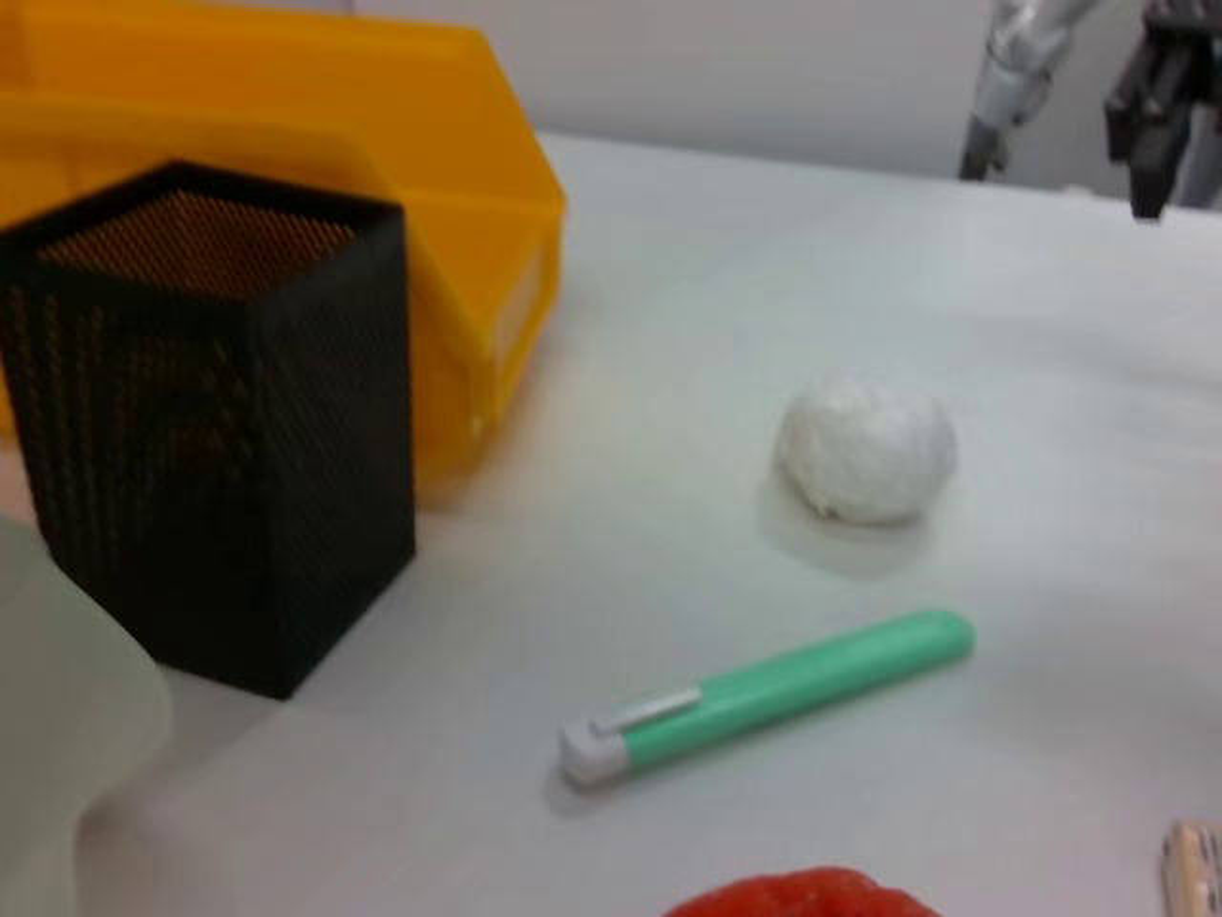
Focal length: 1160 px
Q1. Does the paper ball located at x=867, y=453 surpass 1 inch in width? True or false?
A1. true

Q2. What is the Euclidean distance between the pen holder located at x=205, y=319 and the paper ball located at x=867, y=453 in inches? Tell me briefly.
A2. Looks like 8.0 inches.

Q3. So which is further, the pen holder located at x=205, y=319 or the paper ball located at x=867, y=453? Answer in a sentence.
A3. The paper ball is the more distant one.

